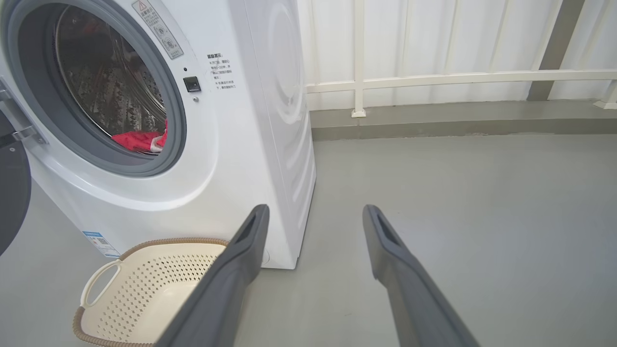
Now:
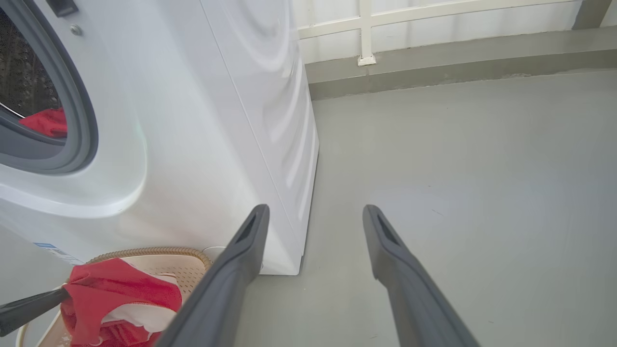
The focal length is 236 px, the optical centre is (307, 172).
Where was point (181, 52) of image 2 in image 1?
[253, 118]
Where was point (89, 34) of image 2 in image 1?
[203, 102]
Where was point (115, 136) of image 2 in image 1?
[194, 155]
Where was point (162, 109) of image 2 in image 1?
[234, 143]
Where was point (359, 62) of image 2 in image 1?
[353, 115]
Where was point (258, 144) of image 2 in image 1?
[279, 168]
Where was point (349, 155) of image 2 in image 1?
[340, 186]
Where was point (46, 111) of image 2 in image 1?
[131, 132]
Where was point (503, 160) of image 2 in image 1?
[457, 198]
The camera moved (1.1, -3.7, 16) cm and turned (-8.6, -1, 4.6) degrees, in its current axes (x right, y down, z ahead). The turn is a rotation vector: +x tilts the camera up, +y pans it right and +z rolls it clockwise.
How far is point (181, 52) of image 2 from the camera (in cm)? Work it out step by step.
Match in image 1: (253, 118)
Lens distortion: small
With the camera's turn undone = (253, 118) rotated by (8.6, 1, -4.6) degrees = (249, 84)
Shift in x = 249 - 181 = 68 px
Pixels from centre = 249 - 307 = -58 px
Depth = (focal length × move right - pixels from centre × move ahead) / shift = (236 × 1.1 - (-58) × 16) / 68 = (259.6 - (-928)) / 68 = 1187.6 / 68 = 17.5 cm
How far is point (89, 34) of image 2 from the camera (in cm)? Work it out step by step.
Match in image 1: (203, 102)
Lens distortion: too large to triangulate
Depth by eye ≈ 17.8 cm
